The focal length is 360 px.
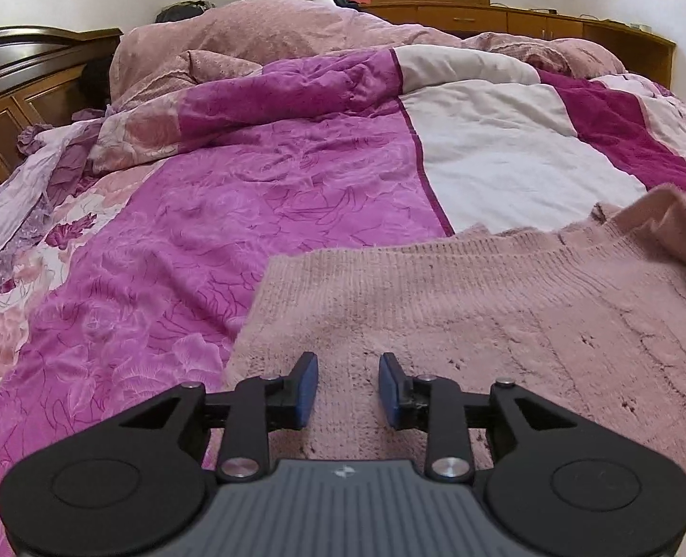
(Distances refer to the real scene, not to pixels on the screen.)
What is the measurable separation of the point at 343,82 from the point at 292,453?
0.582 m

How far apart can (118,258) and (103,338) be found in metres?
0.114

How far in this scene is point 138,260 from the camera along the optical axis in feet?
0.992

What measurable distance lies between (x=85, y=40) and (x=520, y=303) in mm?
1923

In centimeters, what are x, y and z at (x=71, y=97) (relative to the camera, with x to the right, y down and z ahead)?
(-108.0, -71.6, 96.7)

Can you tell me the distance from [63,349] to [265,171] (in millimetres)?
315

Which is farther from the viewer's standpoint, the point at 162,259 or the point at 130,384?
the point at 162,259

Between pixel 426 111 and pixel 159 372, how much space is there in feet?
1.726

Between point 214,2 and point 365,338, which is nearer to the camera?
point 365,338

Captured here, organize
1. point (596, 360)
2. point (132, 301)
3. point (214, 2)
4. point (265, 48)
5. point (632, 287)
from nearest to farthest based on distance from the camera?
1. point (596, 360)
2. point (632, 287)
3. point (132, 301)
4. point (265, 48)
5. point (214, 2)

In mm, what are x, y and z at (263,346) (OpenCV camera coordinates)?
(-41, 35, 177)

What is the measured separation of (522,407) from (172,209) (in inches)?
16.28

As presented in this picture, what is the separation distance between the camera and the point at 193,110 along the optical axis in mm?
523

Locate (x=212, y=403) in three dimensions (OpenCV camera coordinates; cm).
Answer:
(-3.6, 3.4, 8.9)

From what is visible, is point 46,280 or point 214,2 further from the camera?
point 214,2

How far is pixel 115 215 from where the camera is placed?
16.74 inches

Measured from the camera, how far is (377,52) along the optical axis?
1.833 ft

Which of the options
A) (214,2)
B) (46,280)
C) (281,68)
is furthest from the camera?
(214,2)

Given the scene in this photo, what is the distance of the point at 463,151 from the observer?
1.338 ft

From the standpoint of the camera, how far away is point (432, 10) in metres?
1.711

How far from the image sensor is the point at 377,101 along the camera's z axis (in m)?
0.567

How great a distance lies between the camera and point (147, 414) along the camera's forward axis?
7.7 cm

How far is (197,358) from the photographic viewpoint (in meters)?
0.207
